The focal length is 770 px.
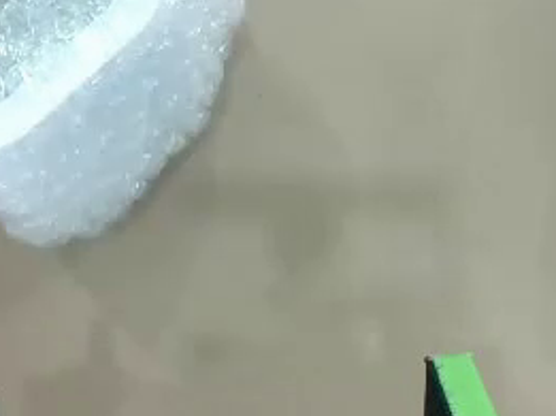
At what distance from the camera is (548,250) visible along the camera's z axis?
0.244m

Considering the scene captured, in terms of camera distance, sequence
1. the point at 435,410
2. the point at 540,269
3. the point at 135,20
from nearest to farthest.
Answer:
the point at 435,410 < the point at 135,20 < the point at 540,269

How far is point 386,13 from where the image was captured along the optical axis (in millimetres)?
251

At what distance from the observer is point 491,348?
0.797ft

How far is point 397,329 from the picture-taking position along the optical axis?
245 millimetres

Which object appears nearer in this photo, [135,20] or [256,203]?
[135,20]

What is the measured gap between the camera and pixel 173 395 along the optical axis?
9.75 inches

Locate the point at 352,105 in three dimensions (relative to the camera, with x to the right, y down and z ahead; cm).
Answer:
(2.5, -3.3, 25.0)

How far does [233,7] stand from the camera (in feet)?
0.691

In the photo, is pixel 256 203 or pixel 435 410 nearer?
pixel 435 410

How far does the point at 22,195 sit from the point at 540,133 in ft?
0.536

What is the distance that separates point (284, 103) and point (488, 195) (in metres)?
0.073

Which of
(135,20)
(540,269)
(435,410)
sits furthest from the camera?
(540,269)

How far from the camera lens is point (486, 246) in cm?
24.5

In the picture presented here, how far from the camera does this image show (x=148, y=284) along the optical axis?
25.0 cm

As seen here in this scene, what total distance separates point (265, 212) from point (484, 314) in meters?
0.079

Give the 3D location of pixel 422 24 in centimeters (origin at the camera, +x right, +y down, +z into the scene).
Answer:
(4.9, -6.0, 25.0)

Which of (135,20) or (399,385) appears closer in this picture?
(135,20)

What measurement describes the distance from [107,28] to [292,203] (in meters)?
0.091

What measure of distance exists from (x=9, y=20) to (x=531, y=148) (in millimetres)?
166

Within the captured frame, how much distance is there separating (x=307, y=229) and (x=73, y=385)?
9.4cm

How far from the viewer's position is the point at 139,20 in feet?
0.601

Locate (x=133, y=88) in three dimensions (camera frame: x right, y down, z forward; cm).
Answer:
(-3.6, -3.0, 18.9)
